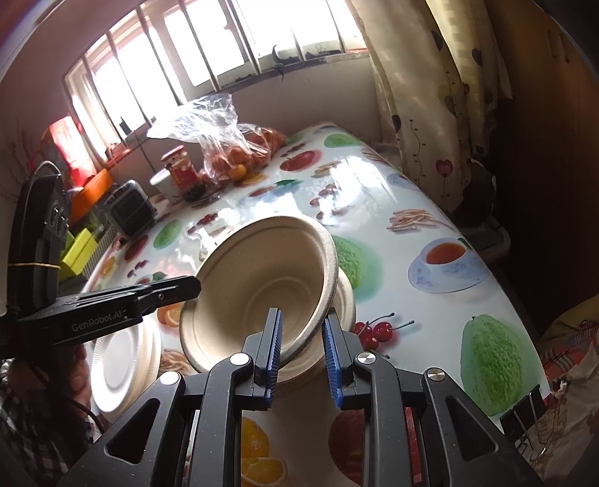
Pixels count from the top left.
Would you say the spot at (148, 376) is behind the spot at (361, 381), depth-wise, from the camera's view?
Yes
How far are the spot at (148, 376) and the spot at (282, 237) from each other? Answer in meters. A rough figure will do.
0.22 meters
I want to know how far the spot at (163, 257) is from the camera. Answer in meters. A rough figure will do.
0.39 meters
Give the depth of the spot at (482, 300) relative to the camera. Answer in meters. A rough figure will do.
0.16 meters
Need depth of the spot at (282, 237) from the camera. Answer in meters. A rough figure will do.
0.19 meters
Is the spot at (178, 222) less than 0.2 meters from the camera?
No
